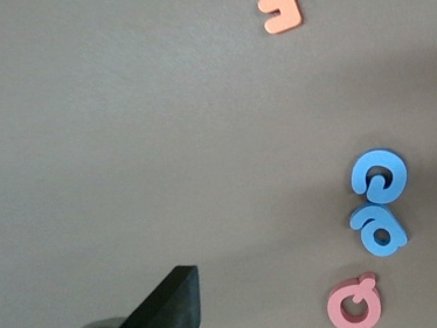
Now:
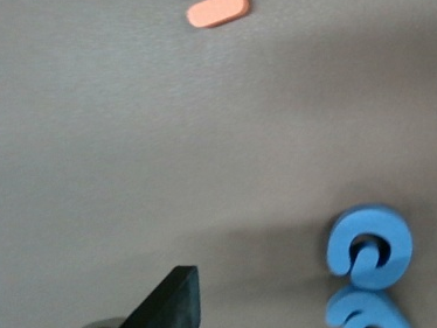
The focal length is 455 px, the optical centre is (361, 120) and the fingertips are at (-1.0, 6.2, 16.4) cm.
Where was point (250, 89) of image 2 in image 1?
[301, 73]
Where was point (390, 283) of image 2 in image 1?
[392, 199]
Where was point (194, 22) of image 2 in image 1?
[268, 30]
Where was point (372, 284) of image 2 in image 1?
[380, 200]
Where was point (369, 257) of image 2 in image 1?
[379, 182]
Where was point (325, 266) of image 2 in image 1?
[349, 188]
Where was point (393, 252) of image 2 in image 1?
[394, 179]
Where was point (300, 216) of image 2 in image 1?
[333, 156]
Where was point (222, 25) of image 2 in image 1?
[285, 32]
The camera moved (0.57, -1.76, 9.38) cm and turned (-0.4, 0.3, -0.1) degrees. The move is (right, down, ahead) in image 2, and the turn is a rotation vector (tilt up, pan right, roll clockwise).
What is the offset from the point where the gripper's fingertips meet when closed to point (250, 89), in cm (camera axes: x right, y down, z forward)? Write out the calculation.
In image 1: (301, 73)
Lens distortion: small
With the camera's turn undone = (301, 73) rotated by (0.4, -0.3, 0.1) degrees = (299, 70)
Shift in x = 299 - 250 = 49 px
Pixels from centre = 299 - 361 = -62 px
Depth = (focal length * move right - pixels from centre * move ahead) / shift = (455 * 0.57 - (-62) * 9.38) / 49 = (259.35 - (-581.56)) / 49 = 840.91 / 49 = 17.2 cm
Right of the camera = (x - centre x) * depth / focal length = (250 - 361) * 17.2 / 455 = -4.2 cm
Down from the camera = (y - centre y) * depth / focal length = (89 - 120) * 17.2 / 455 = -1.2 cm
From the fingertips = (right, down, depth) - fingertips = (-4.2, -1.2, 17.2) - (-1.0, 6.2, 16.4) = (-3.2, -7.4, 0.8) cm
Between the fingers? no
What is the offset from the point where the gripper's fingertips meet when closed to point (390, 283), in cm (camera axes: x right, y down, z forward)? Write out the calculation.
In image 1: (392, 199)
Lens distortion: small
With the camera's turn undone = (392, 199) rotated by (0.4, -0.3, 0.1) degrees = (389, 196)
Shift in y = 196 - 283 = -87 px
Pixels from centre = 196 - 120 = 76 px
Depth = (focal length * move down - pixels from centre * move ahead) / shift = (455 * (-1.76) - 76 * 9.38) / (-87) = (-800.8 - 712.88) / (-87) = -1513.68 / (-87) = 17.4 cm
Right of the camera = (x - centre x) * depth / focal length = (390 - 361) * 17.4 / 455 = 1.1 cm
Down from the camera = (y - centre y) * depth / focal length = (283 - 120) * 17.4 / 455 = 6.2 cm
From the fingertips = (right, down, depth) - fingertips = (1.1, 6.2, 17.4) - (-1.0, 6.2, 16.4) = (2.1, 0.0, 1.0) cm
Between the fingers? maybe
